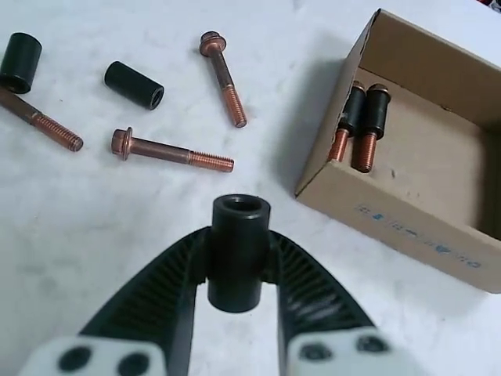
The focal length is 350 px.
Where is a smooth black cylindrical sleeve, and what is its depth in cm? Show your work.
Position in the image: (236, 273)
Endpoints: (237, 313), (241, 194)
Apparent size = sqrt((241 - 237)^2 + (313 - 194)^2) = 119 px
True size ≈ 4.2 cm
Depth = focal length * true size / apparent size = 350 * 4.2 / 119 = 12.4 cm
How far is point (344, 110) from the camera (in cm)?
24.3
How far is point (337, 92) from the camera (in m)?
0.256
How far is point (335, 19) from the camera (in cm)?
31.7
